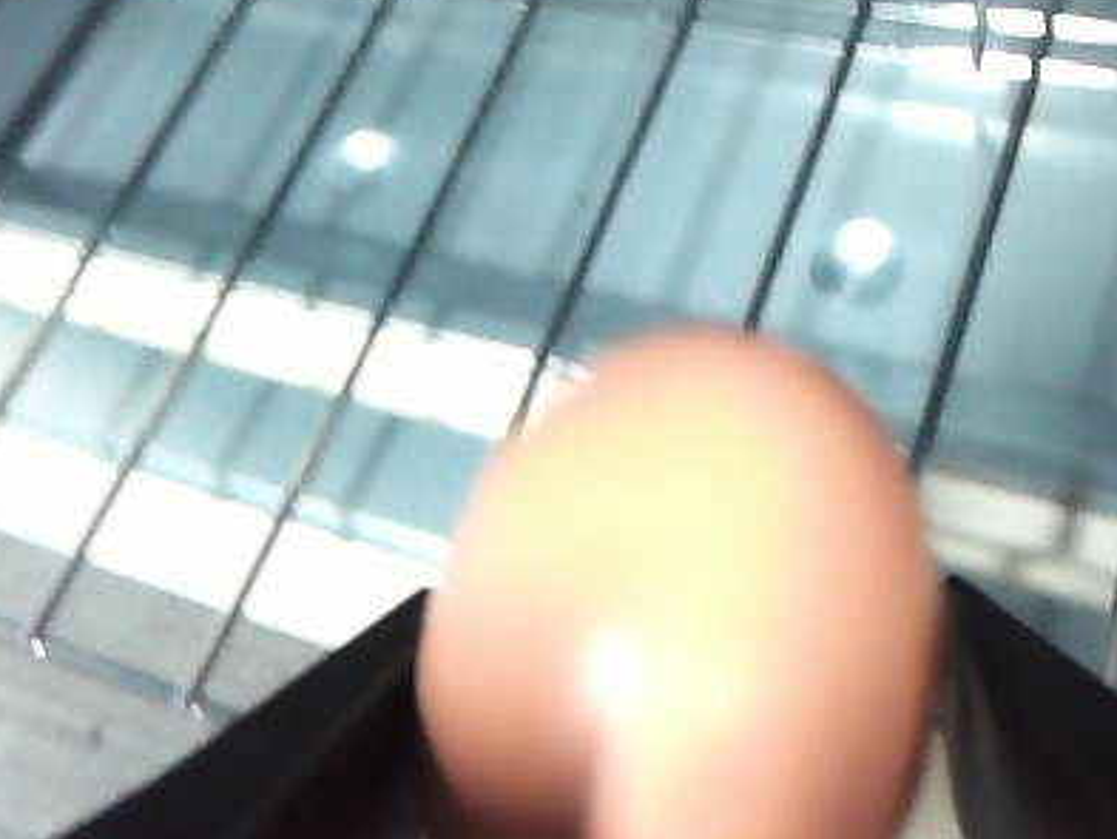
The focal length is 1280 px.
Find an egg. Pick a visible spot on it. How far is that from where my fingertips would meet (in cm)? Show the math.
Where the fingertips would meet: at (698, 626), depth ~ 12.3 cm
Egg: at (680, 635), depth ~ 9.6 cm
Ahead = object depth - fingertip depth = 9.6 - 12.3 = -2.7 cm
Right of the fingertips ~ -0.2 cm
Down from the fingertips ~ -0.6 cm
Total distance = sqrt(ahead**2 + right**2 + down**2) = sqrt((-2.7)**2 + (-0.2)**2 + (-0.6)**2) = 2.8 cm
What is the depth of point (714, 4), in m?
0.245
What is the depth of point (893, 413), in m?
0.198
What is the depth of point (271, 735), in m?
0.092
